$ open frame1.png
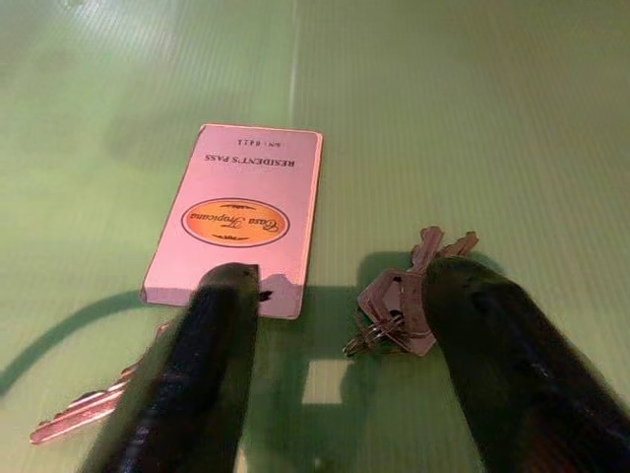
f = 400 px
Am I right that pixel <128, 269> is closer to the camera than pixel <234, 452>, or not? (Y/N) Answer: N
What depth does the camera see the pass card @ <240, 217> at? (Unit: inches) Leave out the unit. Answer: 6.0
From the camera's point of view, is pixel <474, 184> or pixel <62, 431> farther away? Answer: pixel <474, 184>
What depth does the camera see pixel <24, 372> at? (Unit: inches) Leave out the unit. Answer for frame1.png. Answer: 5.0
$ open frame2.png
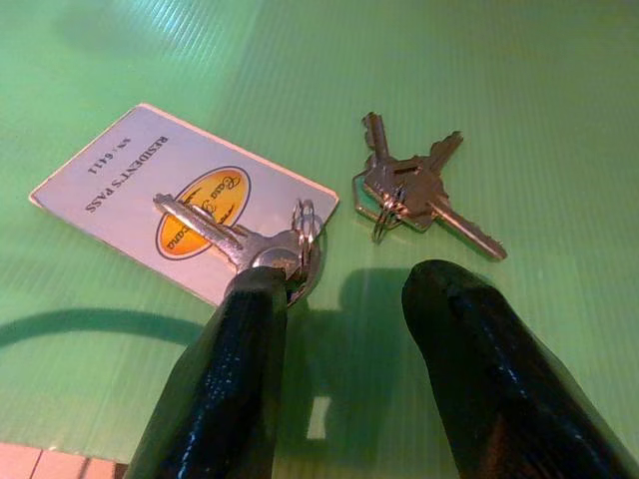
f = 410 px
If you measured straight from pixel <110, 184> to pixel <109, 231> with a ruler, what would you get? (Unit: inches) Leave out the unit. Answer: 0.8
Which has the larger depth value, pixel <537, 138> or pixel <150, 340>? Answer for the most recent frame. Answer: pixel <537, 138>
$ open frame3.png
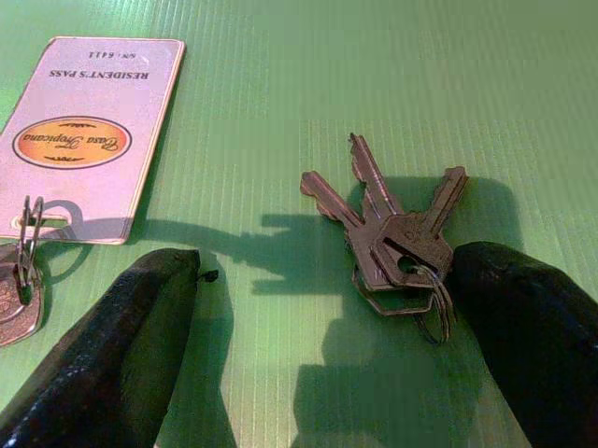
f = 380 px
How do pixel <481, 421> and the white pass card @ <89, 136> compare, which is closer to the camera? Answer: pixel <481, 421>
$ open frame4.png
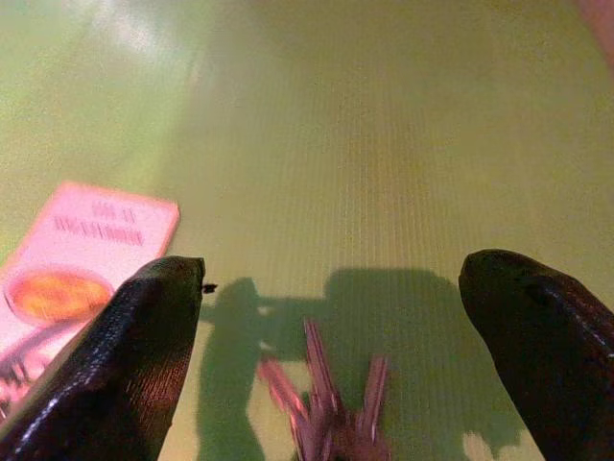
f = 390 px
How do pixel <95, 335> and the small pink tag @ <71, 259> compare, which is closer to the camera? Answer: pixel <95, 335>
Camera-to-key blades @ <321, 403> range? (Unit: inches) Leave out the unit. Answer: 5.3
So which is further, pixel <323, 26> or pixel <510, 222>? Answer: pixel <323, 26>
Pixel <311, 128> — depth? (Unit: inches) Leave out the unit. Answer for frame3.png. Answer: 5.1
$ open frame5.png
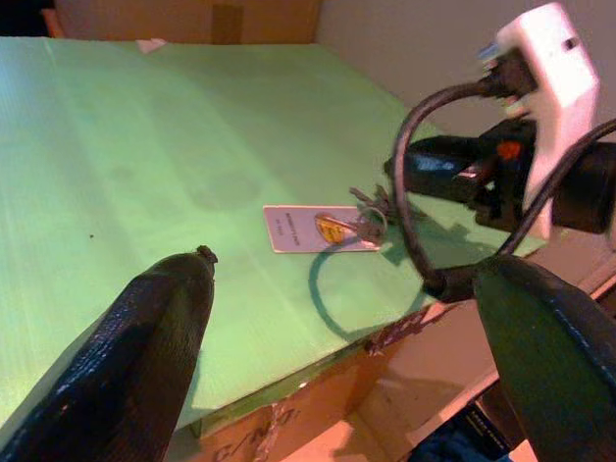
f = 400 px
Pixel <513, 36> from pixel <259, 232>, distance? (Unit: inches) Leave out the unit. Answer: 8.0
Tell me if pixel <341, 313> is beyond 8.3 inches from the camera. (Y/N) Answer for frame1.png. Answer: N
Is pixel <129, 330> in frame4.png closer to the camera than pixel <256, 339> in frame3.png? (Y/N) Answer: Y
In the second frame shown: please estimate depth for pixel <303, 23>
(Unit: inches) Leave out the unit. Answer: 7.6
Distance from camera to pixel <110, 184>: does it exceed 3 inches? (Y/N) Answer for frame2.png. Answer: Y
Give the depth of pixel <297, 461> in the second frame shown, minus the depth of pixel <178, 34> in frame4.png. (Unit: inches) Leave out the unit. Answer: -5.6
